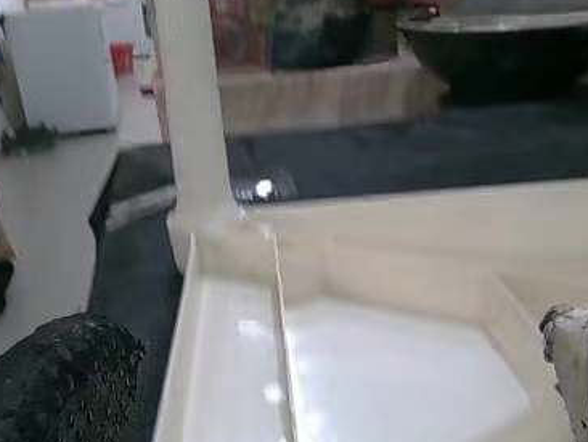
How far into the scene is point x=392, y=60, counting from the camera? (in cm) 131.4 cm
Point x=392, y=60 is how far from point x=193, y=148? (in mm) 975 mm
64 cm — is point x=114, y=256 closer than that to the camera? yes
